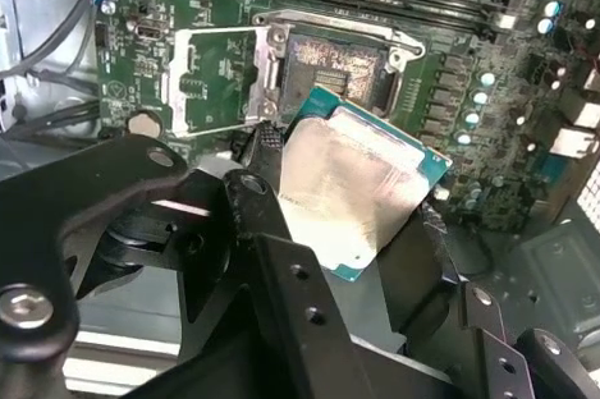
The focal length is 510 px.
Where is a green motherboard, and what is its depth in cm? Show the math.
Position in the image: (444, 22)
Edges: (100, 72), (585, 72)
Apparent size = 585 - 100 = 485 px
True size ≈ 29.3 cm
Distance from the camera = focal length × true size / apparent size = 510 × 29.3 / 485 = 30.8 cm
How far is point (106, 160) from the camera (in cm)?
9.3
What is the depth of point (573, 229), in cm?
30.8
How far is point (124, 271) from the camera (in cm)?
9.9
